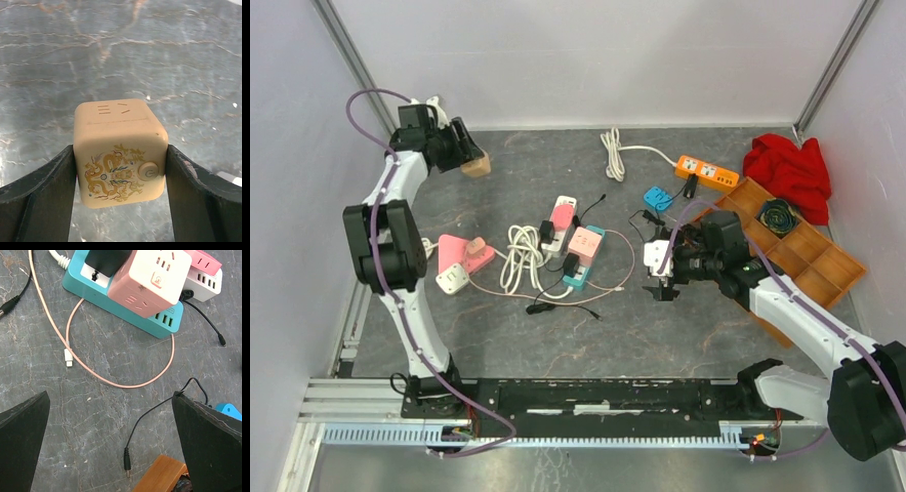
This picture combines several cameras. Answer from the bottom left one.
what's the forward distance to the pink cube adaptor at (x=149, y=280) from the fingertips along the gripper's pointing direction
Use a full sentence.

Ignoring sideways offset, the pink cube adaptor at (x=149, y=280) is ahead of the fingertips along the tool axis by 11.6 cm.

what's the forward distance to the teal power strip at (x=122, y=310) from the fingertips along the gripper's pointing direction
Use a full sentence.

Ignoring sideways offset, the teal power strip at (x=122, y=310) is ahead of the fingertips along the tool axis by 14.8 cm.

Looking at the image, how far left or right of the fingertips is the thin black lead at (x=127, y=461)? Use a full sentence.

The left/right displacement of the thin black lead at (x=127, y=461) relative to the tool tip is 2.0 cm to the right.

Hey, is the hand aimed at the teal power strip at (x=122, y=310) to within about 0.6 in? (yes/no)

no

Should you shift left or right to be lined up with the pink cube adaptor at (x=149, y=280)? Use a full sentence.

For alignment with the pink cube adaptor at (x=149, y=280), the direction of travel is right.

